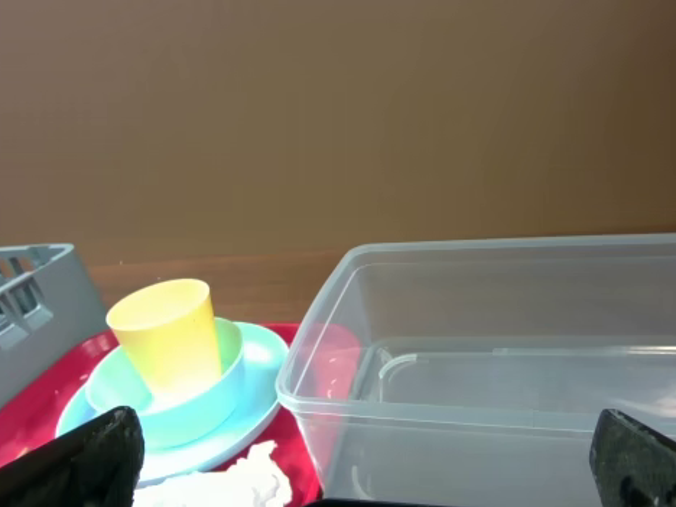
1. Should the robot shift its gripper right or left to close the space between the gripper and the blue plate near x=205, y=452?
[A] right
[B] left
[B]
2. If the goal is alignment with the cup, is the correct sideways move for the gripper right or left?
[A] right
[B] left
[B]
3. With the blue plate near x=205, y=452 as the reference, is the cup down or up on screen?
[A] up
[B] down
[A]
